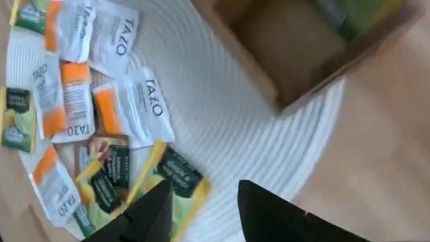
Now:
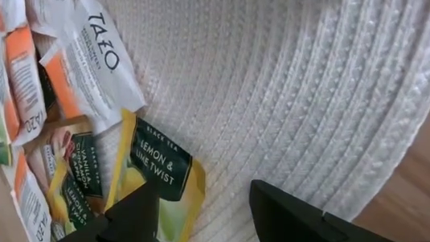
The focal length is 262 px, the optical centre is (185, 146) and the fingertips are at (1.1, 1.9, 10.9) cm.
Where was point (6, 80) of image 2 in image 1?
[59, 95]
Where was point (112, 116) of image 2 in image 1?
[146, 140]
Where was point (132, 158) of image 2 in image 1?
[158, 169]
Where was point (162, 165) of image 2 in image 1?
[182, 177]
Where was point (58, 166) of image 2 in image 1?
[92, 163]
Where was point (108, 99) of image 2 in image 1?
[146, 129]
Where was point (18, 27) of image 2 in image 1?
[79, 62]
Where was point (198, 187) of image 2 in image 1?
[203, 191]
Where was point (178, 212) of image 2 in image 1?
[188, 204]
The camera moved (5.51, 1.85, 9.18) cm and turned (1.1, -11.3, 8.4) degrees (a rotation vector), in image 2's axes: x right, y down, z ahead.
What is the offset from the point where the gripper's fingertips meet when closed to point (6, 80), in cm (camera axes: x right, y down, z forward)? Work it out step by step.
Same point in image 1: (59, 95)
Lens distortion: small
With the camera's turn undone = (59, 95) rotated by (-1.1, 11.3, -8.4) degrees = (113, 118)
Parallax in x = 113 - 6 = 107 px
Pixels from centre = 113 - 185 = -72 px
Depth = (focal length * move right - pixels from centre * move ahead) / parallax = (262 * 5.51 - (-72) * 9.18) / 107 = (1443.62 - (-660.96)) / 107 = 2104.58 / 107 = 19.7 cm
Right of the camera: about -13.7 cm
Down from the camera: about -5.0 cm
Offset = (right, down, depth) - fingertips = (-13.7, -5.0, 19.7) - (1.1, 1.9, 10.9) = (-14.8, -6.9, 8.8) cm
Would the fingertips close on that exact spot? no
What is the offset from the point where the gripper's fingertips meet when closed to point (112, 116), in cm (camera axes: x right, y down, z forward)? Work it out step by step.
Same point in image 1: (146, 140)
Lens distortion: small
With the camera's turn undone = (146, 140) rotated by (-1.1, 11.3, -8.4) degrees = (198, 147)
Parallax in x = 198 - 112 = 86 px
Pixels from centre = 198 - 185 = 13 px
Depth = (focal length * move right - pixels from centre * move ahead) / parallax = (262 * 5.51 - 13 * 9.18) / 86 = (1443.62 - 119.34) / 86 = 1324.28 / 86 = 15.4 cm
Right of the camera = (x - centre x) * depth / focal length = (112 - 185) * 15.4 / 262 = -4.3 cm
Down from the camera = (y - centre y) * depth / focal length = (116 - 146) * 15.4 / 262 = -1.8 cm
Offset = (right, down, depth) - fingertips = (-4.3, -1.8, 15.4) - (1.1, 1.9, 10.9) = (-5.4, -3.7, 4.5) cm
Would the fingertips close on that exact spot? no
